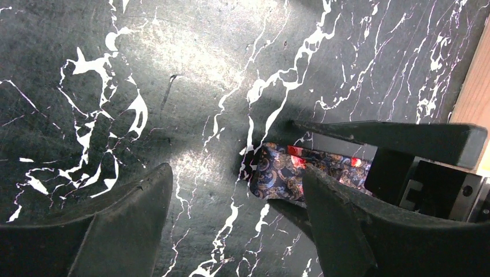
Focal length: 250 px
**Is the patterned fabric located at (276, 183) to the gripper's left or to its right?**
Right.

